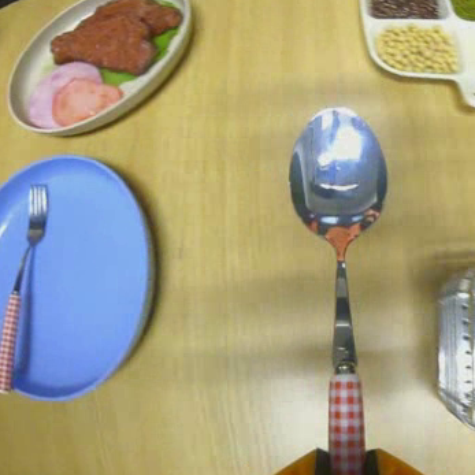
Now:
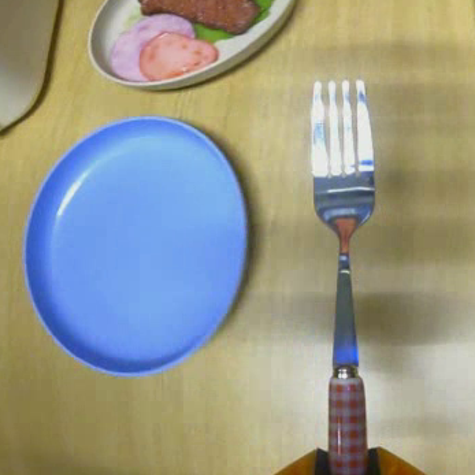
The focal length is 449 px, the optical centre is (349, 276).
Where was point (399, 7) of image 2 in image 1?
[287, 29]
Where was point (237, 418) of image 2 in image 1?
[169, 440]
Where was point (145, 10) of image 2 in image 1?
[57, 59]
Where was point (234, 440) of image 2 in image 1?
[170, 454]
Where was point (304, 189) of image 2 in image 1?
[206, 213]
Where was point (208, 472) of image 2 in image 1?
out of view
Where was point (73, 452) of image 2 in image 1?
out of view
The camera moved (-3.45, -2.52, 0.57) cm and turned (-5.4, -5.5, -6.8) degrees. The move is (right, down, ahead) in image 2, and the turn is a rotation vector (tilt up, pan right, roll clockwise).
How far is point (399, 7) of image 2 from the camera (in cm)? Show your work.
Same point in image 1: (287, 29)
Lens distortion: too large to triangulate
Depth by eye ≈ 30.9 cm
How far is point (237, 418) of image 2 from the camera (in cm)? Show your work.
Same point in image 1: (169, 440)
Lens distortion: too large to triangulate
Depth by eye ≈ 31.0 cm
